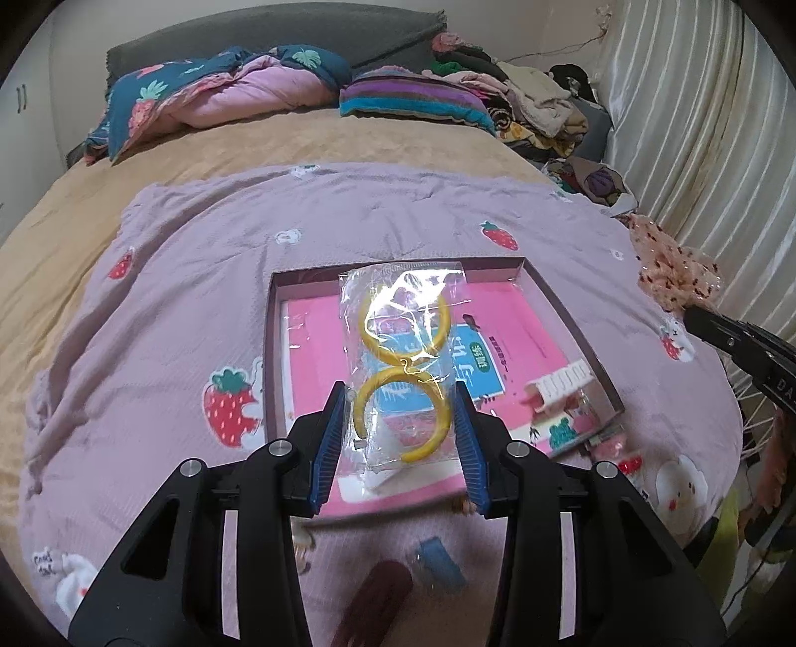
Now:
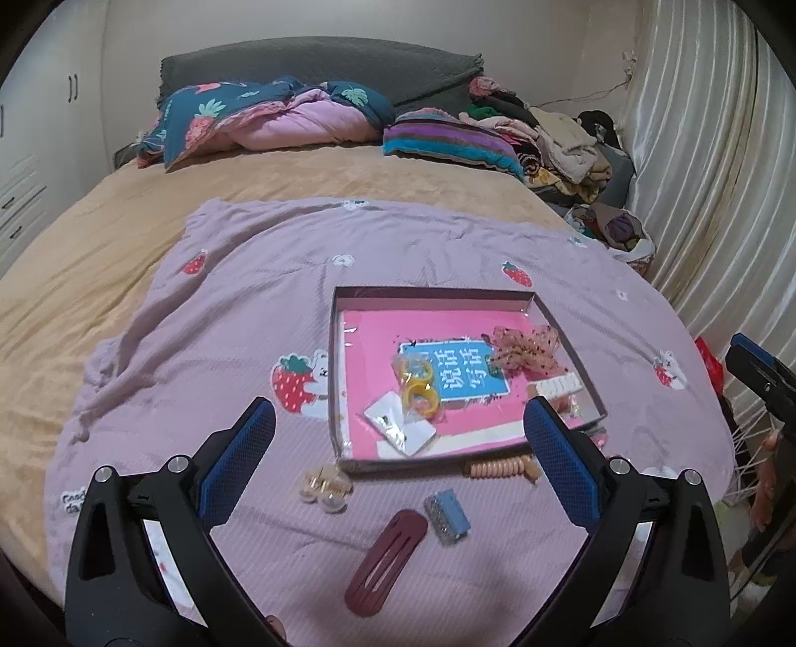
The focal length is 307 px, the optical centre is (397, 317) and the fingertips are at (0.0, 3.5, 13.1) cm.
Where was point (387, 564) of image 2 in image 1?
[369, 625]
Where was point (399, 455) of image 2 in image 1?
[368, 493]
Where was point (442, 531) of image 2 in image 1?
[430, 588]
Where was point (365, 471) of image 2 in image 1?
[326, 521]
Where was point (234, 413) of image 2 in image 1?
[168, 452]
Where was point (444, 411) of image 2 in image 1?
[423, 426]
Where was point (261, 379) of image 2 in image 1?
[193, 404]
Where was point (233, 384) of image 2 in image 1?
[164, 412]
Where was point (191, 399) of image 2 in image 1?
[124, 436]
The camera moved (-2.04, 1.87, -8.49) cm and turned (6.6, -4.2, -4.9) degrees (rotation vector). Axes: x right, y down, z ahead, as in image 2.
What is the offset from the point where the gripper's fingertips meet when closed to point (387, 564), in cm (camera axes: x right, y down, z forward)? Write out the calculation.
Match in image 1: (369, 625)
Lens distortion: too large to triangulate
Estimated depth ~ 19.0 cm
Right of the camera ~ -0.8 cm
Down from the camera ~ 20.1 cm
Offset = (right, down, depth) - fingertips = (-0.8, 20.1, 19.0) - (0.0, 3.5, 13.1) = (-0.8, 16.6, 5.9) cm
Between the fingers? no
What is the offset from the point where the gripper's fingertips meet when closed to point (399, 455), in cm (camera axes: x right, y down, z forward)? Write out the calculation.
Match in image 1: (368, 493)
Lens distortion: too large to triangulate
Estimated depth ~ 26.6 cm
Right of the camera ~ 0.2 cm
Down from the camera ~ 12.8 cm
Offset = (right, down, depth) - fingertips = (0.2, 12.8, 26.6) - (0.0, 3.5, 13.1) = (0.2, 9.3, 13.5) cm
Between the fingers? no
